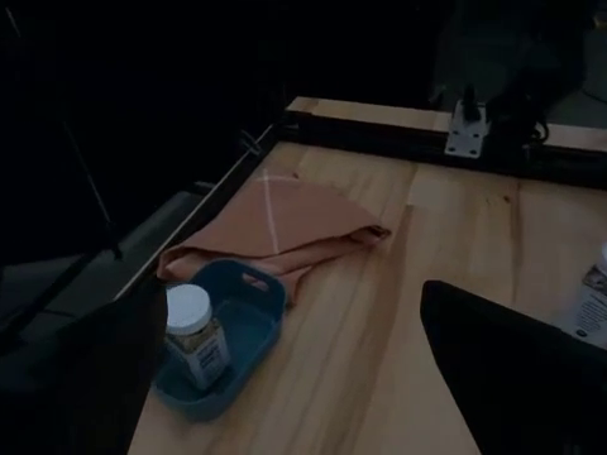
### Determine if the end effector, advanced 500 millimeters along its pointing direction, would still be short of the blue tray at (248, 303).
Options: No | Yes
No

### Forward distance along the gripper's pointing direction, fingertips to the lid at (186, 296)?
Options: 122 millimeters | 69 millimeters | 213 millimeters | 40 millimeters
213 millimeters

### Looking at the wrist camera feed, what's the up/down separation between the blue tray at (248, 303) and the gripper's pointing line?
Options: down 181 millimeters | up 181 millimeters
down 181 millimeters

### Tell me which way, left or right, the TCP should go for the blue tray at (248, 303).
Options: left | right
left

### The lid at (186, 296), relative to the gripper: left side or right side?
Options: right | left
left

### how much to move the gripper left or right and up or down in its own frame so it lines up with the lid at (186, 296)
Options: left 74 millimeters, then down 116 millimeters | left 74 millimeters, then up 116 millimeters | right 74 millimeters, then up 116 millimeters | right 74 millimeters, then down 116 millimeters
left 74 millimeters, then down 116 millimeters

